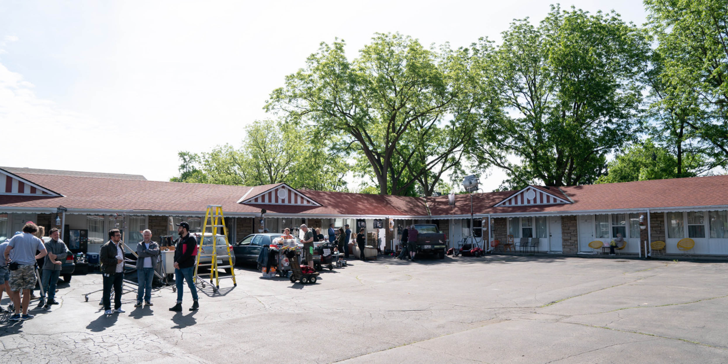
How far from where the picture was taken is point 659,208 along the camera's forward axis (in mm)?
23234

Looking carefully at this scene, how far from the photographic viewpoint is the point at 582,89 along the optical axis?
3550 centimetres

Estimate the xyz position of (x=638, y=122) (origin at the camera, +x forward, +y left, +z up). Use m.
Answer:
(36.66, -20.59, 4.48)

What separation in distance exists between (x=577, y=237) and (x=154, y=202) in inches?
865

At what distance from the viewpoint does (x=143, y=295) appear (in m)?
10.5

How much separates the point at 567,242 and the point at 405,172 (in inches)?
901

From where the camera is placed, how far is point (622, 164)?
42.3 meters

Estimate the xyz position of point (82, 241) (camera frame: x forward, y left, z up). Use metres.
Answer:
(19.56, 11.27, -2.39)

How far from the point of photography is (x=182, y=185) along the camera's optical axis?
26.3 metres

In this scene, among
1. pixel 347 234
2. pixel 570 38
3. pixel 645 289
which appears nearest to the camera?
pixel 645 289

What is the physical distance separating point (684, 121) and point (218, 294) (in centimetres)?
3499

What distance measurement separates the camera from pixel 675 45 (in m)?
32.6

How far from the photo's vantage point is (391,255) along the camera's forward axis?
88.0 feet

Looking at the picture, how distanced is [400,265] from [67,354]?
50.1ft

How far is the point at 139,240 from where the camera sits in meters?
20.8

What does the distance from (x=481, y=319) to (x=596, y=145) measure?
104 feet

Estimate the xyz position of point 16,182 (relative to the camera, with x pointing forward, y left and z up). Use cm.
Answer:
(1892, 1346, -3)

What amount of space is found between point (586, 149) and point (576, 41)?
822 cm

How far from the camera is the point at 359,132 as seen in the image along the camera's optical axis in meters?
39.5

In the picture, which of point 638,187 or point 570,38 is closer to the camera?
point 638,187

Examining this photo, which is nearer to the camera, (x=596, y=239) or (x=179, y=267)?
(x=179, y=267)

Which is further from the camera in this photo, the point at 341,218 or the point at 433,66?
the point at 433,66

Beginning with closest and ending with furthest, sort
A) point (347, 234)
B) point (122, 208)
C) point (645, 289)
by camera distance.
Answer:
point (645, 289), point (122, 208), point (347, 234)
